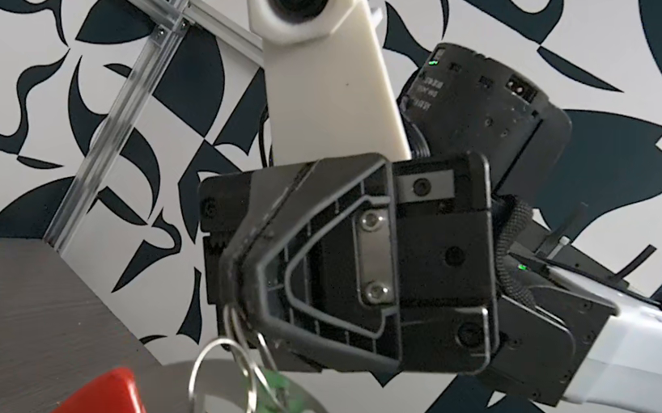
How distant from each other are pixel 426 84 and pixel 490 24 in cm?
55.5

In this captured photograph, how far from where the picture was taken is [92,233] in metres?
0.908

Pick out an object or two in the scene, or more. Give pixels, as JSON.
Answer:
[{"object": "small silver ring", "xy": [226, 392]}]

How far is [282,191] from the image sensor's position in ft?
0.535

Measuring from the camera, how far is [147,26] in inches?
33.87

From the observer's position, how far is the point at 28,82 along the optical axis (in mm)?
705

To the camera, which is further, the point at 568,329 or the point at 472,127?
the point at 568,329

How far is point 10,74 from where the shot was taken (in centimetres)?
66.9

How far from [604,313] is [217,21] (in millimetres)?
710

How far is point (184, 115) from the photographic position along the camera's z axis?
2.896 ft

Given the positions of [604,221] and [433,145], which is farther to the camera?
[604,221]

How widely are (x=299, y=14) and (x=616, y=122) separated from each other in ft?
2.139

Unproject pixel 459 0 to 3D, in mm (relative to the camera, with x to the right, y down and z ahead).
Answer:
(154, -249, 802)

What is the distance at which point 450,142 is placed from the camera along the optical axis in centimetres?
26.9

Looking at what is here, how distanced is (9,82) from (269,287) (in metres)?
0.717

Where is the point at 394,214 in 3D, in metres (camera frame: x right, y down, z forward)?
(0.019, 0.003, 0.188)

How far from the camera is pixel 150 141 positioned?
895mm

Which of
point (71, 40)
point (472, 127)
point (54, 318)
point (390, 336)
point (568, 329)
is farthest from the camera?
point (71, 40)
